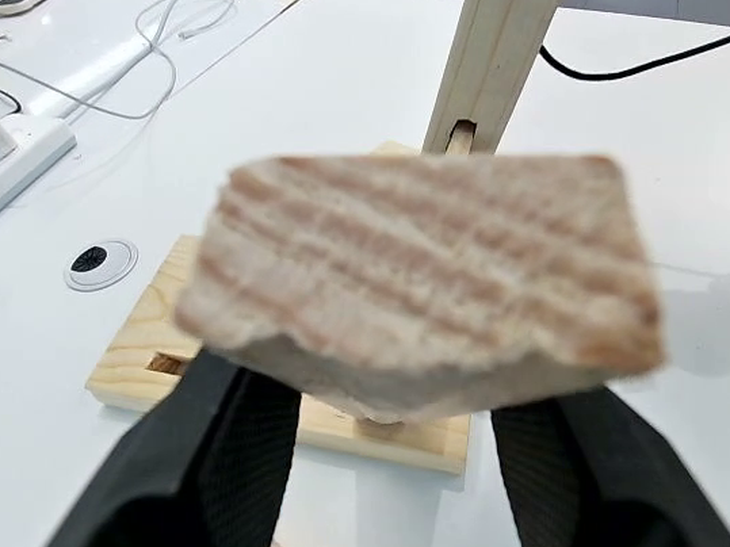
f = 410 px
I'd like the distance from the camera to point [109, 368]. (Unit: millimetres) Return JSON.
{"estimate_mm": 268}
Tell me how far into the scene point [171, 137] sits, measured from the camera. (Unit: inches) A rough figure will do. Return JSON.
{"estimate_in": 19}
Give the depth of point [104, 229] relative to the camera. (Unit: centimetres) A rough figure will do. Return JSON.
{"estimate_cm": 39}
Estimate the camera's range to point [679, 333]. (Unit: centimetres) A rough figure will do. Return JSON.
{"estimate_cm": 27}
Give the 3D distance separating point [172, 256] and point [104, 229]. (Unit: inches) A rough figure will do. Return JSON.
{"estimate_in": 5}
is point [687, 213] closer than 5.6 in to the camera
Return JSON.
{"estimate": false}
